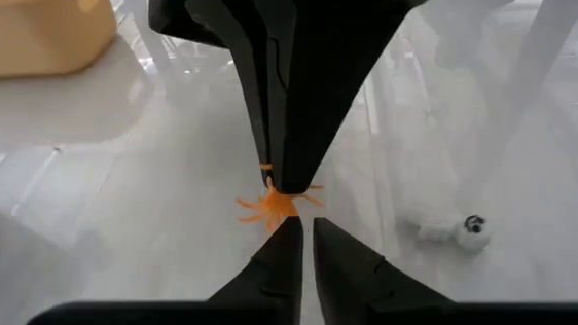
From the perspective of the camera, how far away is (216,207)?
0.524 ft

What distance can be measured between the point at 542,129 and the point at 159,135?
8.32 inches

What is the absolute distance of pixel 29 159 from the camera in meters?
0.195

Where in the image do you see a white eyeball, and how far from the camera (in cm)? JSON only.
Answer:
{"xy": [459, 230], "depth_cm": 13.7}

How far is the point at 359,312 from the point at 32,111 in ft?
0.875

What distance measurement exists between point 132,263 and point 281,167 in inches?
3.34

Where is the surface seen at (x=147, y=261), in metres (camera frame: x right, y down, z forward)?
(-0.062, 0.044, 0.142)

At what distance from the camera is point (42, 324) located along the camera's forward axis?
0.111 ft

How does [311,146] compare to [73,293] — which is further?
[73,293]

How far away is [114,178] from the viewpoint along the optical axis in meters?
0.179

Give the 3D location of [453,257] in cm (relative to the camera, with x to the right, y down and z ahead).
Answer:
(6.5, 3.8, 13.3)

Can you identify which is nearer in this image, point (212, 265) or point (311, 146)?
point (311, 146)

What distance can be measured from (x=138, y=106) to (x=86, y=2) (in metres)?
0.102

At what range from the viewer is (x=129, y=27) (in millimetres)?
309

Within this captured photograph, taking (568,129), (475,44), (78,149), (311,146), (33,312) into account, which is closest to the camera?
(311,146)

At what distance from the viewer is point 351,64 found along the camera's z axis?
0.325 ft

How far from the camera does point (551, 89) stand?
197 millimetres

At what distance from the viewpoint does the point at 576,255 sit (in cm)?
12.9

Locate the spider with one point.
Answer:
(277, 201)
